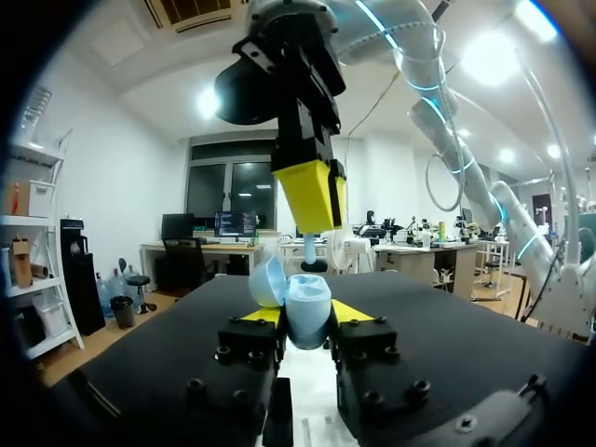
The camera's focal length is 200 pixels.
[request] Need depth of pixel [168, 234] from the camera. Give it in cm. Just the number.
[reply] 206.4
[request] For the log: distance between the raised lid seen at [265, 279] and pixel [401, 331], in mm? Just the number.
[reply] 272
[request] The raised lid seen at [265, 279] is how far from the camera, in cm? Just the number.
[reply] 10.9
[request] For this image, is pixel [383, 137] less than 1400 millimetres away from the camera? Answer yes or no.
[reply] no
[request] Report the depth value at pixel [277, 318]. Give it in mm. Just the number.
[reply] 97
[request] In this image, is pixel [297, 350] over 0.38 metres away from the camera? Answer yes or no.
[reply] no
